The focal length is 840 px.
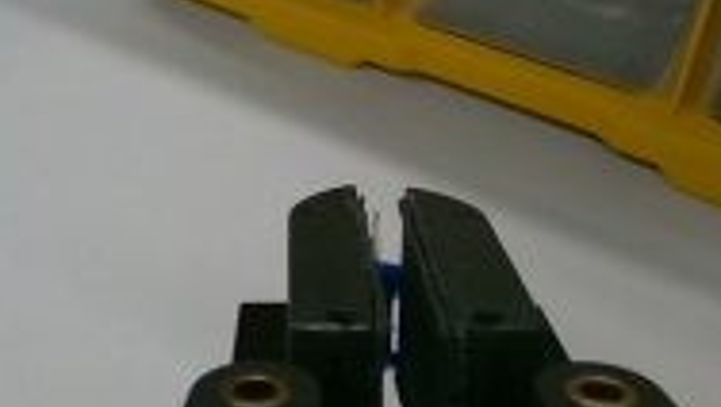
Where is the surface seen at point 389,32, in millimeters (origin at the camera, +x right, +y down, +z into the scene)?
(11, -70, 343)

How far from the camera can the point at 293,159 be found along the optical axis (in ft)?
1.068

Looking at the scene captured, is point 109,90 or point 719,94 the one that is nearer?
point 719,94

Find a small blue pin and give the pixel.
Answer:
[389, 278]

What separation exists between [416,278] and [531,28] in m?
0.243

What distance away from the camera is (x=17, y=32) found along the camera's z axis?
0.392 m

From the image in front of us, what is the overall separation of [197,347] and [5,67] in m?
0.189

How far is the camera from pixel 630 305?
0.898ft

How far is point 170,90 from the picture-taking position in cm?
35.7

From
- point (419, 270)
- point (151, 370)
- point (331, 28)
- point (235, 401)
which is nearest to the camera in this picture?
point (235, 401)

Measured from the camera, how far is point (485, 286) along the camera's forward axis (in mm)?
86

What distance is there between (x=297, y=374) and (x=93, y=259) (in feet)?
0.771

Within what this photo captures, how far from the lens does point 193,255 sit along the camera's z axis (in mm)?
291

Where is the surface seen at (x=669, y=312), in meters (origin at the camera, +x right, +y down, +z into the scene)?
(0.098, 0.035, 0.271)

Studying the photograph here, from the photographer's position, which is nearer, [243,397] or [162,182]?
[243,397]

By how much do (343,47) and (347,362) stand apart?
290 millimetres

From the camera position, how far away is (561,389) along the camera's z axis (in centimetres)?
7.2

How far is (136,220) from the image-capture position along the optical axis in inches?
11.96
